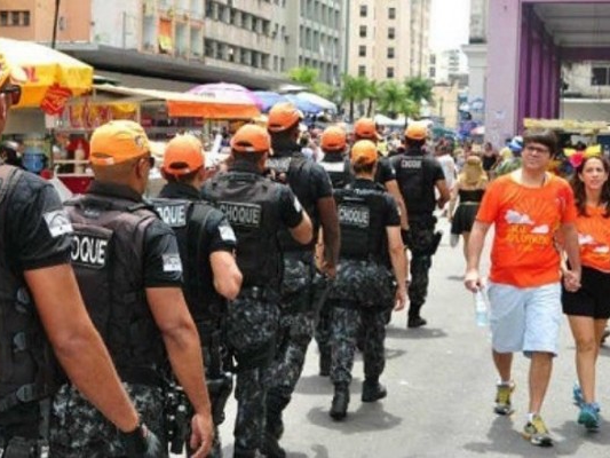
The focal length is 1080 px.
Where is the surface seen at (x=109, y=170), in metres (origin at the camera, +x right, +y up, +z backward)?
(-0.74, 0.22, -4.05)

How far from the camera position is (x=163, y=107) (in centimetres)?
2193

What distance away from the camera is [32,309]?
9.42ft

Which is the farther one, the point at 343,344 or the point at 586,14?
the point at 586,14

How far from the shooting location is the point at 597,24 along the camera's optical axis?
147 feet

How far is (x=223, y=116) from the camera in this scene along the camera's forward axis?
21.3 meters

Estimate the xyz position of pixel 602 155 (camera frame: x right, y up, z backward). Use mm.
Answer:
(2158, 535, -7818)

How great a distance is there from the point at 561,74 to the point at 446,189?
50.7m

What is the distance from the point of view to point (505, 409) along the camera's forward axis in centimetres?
738

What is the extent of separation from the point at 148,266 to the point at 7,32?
53657mm

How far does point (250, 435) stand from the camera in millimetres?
5619

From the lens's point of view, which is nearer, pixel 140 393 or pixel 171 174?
pixel 140 393

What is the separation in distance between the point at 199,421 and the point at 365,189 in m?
4.02

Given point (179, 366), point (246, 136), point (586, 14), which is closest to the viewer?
point (179, 366)

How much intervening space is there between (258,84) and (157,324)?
67082 mm

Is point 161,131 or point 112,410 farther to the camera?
point 161,131

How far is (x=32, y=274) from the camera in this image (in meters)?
2.81

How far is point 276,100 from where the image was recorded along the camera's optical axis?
2746 cm

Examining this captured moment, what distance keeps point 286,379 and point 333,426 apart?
997 millimetres

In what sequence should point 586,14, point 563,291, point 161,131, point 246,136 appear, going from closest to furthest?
1. point 246,136
2. point 563,291
3. point 161,131
4. point 586,14

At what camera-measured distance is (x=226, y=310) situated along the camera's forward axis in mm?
5137

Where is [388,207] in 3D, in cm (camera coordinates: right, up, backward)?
(59, 15, -759)

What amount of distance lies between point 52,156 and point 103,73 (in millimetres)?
32432
